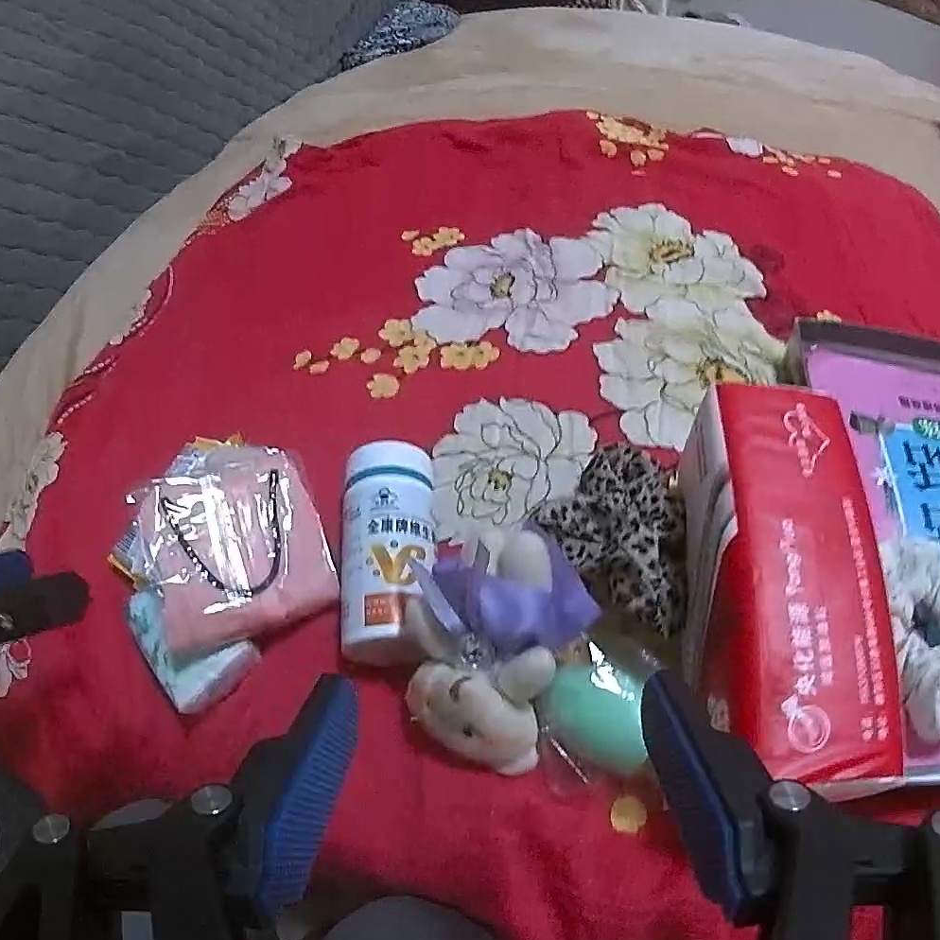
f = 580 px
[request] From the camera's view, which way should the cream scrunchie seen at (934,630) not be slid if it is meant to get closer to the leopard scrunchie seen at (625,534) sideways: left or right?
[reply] right
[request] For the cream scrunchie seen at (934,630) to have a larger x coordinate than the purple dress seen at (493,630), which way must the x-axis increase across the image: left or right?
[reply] right
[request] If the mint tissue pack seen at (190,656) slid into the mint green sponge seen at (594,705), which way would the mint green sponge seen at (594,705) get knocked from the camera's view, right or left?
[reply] right
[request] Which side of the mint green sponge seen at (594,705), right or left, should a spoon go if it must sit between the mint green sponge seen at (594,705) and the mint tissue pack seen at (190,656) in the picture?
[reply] left
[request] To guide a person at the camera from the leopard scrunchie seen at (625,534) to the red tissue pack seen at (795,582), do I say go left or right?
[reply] right
